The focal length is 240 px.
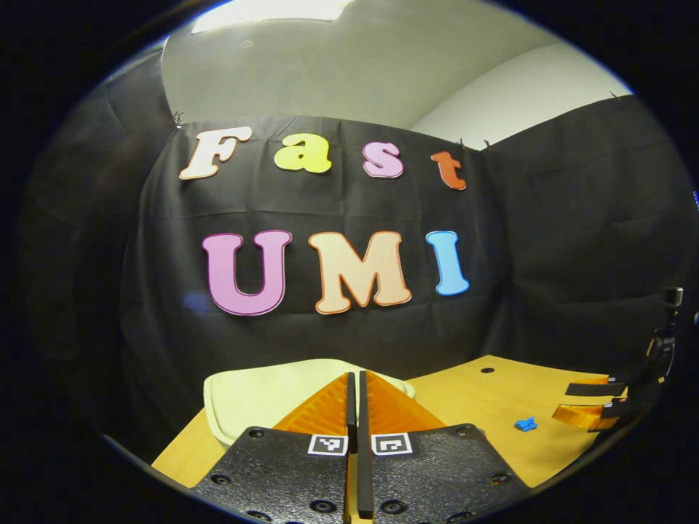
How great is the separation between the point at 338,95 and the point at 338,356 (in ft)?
7.500

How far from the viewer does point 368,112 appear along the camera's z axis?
186.2 cm

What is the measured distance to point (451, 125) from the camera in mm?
1462

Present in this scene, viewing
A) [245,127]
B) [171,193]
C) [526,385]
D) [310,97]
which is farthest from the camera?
[310,97]

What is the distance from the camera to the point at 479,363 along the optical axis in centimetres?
77.2

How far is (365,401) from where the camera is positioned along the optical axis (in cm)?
9.7

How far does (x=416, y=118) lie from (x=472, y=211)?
65.57 inches

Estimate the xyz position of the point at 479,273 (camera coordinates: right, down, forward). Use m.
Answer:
(0.564, 0.053, 0.902)

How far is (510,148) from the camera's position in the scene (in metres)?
0.921

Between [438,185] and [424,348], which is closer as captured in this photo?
[424,348]

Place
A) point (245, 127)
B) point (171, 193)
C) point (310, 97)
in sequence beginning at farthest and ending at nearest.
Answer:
point (310, 97)
point (245, 127)
point (171, 193)

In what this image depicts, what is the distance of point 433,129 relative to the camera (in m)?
1.673

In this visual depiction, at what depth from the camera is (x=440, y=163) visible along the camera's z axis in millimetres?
1005

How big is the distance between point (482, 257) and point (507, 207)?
380 mm

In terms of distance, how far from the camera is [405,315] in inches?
30.56

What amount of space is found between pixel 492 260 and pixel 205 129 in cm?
150.1

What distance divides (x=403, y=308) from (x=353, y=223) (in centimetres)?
38.0

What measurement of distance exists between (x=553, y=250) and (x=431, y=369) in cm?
79.9

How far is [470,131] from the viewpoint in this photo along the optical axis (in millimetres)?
1268

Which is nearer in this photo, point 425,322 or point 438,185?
point 425,322

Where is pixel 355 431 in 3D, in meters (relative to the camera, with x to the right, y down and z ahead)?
(0.002, 0.081, 0.074)

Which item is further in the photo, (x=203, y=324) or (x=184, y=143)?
(x=184, y=143)

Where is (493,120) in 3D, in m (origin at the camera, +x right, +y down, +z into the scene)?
(0.947, -1.088, 1.059)
